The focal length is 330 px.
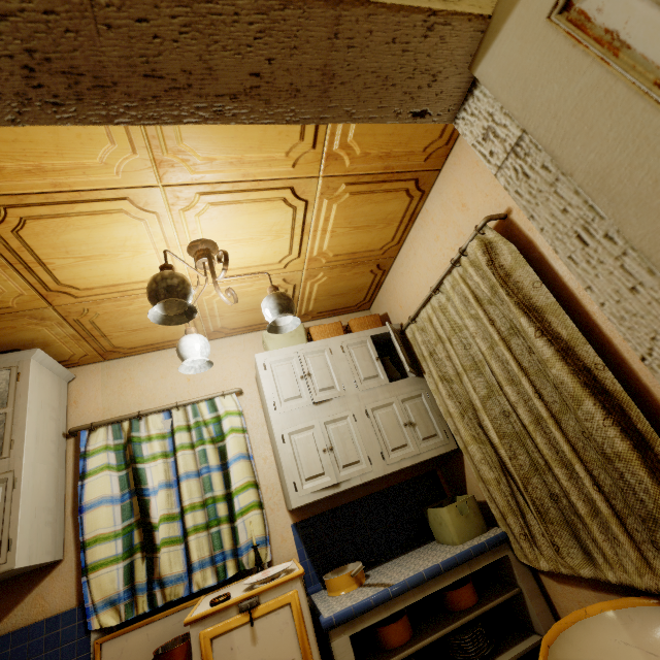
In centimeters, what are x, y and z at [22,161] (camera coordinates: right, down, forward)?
(-127, -69, 136)

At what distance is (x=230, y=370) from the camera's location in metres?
2.96

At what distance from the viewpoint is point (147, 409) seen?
2570mm

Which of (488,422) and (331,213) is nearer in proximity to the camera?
(488,422)

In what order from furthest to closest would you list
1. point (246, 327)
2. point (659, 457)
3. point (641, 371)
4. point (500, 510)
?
point (246, 327) > point (500, 510) > point (641, 371) > point (659, 457)

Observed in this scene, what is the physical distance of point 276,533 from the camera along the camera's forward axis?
242cm

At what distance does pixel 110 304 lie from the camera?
7.37 ft

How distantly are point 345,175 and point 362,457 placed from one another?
185 cm

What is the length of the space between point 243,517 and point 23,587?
4.45ft

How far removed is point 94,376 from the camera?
2.73m

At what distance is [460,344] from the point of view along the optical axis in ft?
6.98

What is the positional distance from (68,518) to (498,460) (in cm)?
289

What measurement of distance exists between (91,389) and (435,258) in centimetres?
289

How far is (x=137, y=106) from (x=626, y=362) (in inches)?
72.3

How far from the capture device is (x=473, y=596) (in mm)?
2020

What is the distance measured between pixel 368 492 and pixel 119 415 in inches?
82.4

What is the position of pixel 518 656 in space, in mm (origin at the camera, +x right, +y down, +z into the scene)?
(1048, 1817, 1837)

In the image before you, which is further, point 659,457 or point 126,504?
point 126,504

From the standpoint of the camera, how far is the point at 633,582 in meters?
1.40

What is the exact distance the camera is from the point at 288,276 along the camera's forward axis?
261 centimetres

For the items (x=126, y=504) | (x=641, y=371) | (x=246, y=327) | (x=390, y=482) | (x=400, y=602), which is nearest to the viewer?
(x=641, y=371)

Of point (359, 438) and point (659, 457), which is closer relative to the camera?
point (659, 457)

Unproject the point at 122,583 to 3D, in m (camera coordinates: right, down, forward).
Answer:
(-1.33, 1.62, 2.11)
